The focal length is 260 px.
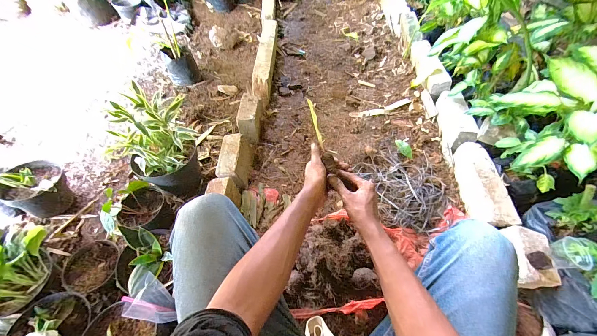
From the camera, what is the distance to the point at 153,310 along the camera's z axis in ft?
1.987

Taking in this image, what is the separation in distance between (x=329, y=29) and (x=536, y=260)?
1.587m

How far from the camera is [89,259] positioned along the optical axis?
752 millimetres

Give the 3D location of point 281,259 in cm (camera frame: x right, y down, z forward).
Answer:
(-2.7, 14.8, 41.6)

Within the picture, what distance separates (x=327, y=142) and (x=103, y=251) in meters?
0.878

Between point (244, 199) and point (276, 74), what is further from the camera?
point (276, 74)

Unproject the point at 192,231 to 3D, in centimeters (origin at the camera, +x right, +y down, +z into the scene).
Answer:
(-17.9, 10.7, 43.5)

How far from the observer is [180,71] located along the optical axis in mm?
1327

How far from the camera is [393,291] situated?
1.345 feet

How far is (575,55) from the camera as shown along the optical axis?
25.18 inches

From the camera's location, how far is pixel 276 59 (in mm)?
1497

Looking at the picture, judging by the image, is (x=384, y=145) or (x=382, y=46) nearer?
(x=384, y=145)

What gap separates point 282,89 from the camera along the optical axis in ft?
4.356

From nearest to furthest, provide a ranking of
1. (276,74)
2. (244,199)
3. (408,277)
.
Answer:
(408,277), (244,199), (276,74)

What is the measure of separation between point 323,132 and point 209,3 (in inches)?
63.50

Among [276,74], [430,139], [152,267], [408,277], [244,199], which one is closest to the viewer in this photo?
[408,277]

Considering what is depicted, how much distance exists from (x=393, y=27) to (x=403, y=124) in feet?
2.616

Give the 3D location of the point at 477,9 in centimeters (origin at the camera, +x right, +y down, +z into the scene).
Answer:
(66.2, -58.4, 94.8)

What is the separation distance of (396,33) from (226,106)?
3.604ft

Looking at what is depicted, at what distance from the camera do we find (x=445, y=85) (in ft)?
3.548

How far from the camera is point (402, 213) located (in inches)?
35.06

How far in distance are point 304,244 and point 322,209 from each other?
19.3 cm
